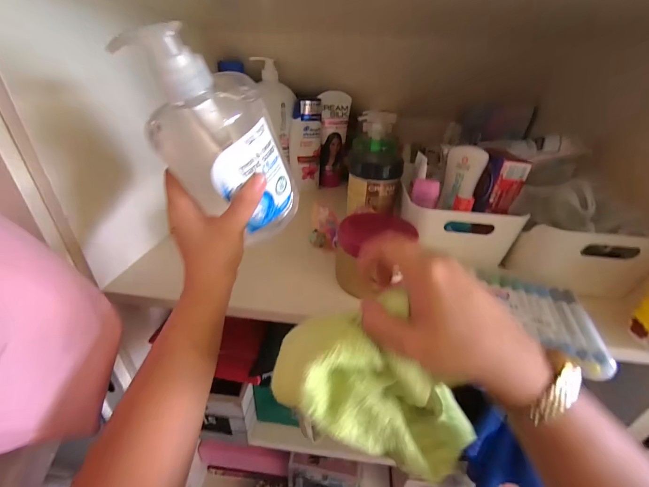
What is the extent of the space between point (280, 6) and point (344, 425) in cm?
81.0

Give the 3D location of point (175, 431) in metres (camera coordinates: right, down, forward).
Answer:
(-0.125, 0.157, 0.238)

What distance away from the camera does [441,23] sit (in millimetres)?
625

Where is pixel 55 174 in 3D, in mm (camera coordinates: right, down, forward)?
(-287, -74, 301)

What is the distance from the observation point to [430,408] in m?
0.249

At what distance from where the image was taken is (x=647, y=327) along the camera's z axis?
0.323 m

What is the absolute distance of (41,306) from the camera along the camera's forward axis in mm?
223

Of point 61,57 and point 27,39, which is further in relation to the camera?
point 61,57

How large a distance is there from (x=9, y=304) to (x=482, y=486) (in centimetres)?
64.8

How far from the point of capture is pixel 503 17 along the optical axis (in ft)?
1.838

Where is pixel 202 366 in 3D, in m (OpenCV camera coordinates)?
(-0.111, 0.112, 0.257)

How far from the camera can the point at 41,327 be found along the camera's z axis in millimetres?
222

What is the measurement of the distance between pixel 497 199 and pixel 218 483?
3.118ft

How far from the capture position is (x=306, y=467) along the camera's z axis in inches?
24.94

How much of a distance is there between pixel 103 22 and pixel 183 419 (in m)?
0.434

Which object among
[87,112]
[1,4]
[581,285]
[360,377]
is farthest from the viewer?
[581,285]

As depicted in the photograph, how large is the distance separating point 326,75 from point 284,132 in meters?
0.242

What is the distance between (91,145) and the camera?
331mm

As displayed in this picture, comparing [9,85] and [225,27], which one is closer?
[9,85]

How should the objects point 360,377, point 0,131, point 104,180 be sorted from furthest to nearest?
point 104,180 > point 0,131 > point 360,377

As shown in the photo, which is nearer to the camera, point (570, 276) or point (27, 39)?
point (27, 39)

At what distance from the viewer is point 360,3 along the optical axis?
644 millimetres

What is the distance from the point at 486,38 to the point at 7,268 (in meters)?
0.825
